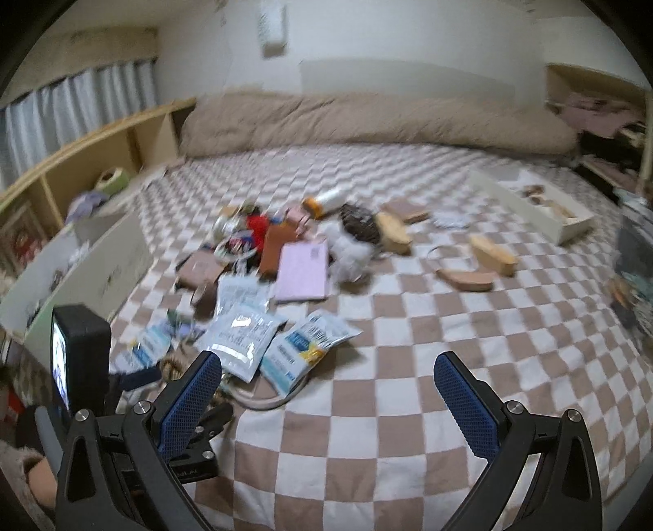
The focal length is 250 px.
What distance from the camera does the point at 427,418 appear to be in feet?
0.600

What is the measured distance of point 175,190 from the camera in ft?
2.202

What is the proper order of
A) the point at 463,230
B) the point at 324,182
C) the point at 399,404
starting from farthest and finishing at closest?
the point at 324,182 > the point at 463,230 > the point at 399,404

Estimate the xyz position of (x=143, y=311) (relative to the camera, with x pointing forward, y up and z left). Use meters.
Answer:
(0.308, -0.046, 0.283)

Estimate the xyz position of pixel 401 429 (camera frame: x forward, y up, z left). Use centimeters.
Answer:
(17.9, -12.5, -6.1)

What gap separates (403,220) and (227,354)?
1.185ft

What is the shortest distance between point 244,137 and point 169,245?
67.9 cm

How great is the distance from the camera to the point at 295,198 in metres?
0.547

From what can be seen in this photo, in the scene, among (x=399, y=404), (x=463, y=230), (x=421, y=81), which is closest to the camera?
(x=399, y=404)

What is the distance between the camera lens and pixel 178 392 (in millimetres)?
73

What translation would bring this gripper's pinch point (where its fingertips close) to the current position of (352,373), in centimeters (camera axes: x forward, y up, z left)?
(10.0, -5.1, -2.2)

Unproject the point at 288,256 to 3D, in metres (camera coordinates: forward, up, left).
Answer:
(0.348, 0.034, 0.056)

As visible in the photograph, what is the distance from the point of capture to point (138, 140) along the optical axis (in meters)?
0.843

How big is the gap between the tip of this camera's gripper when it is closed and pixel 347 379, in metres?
0.111

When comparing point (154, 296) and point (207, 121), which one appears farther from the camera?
point (207, 121)

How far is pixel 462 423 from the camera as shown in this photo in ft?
0.251

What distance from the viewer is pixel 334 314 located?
0.288 metres

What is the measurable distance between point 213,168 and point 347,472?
968mm

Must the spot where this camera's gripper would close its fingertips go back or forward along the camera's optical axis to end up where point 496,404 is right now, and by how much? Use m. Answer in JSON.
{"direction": "back", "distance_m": 0.064}

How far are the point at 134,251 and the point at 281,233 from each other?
10.73 inches

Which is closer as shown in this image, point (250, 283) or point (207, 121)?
point (250, 283)

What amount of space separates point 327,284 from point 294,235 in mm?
108

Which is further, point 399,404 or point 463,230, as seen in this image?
point 463,230

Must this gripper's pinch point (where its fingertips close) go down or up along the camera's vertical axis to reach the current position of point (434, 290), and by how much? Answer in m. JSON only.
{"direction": "up", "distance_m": 0.024}

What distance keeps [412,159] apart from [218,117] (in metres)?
0.832

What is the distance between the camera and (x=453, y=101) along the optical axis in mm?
777

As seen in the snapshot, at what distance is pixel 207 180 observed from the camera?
710 millimetres
